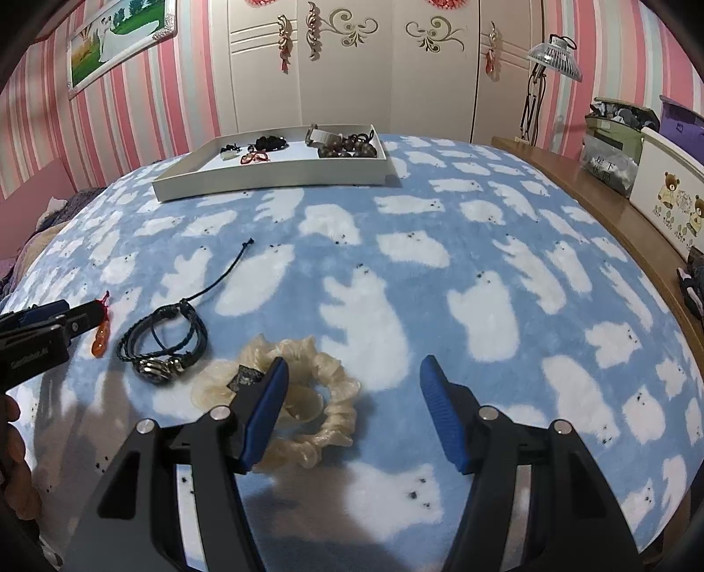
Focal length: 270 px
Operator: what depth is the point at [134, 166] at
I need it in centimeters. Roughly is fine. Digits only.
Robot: 153
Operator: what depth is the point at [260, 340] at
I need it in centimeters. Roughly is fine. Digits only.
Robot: 13
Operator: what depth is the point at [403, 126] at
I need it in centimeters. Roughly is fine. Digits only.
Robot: 107
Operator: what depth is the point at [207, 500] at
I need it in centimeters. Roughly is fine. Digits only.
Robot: 4
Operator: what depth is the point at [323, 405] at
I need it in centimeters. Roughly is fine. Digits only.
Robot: 12
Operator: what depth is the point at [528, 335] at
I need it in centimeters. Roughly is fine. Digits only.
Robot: 15
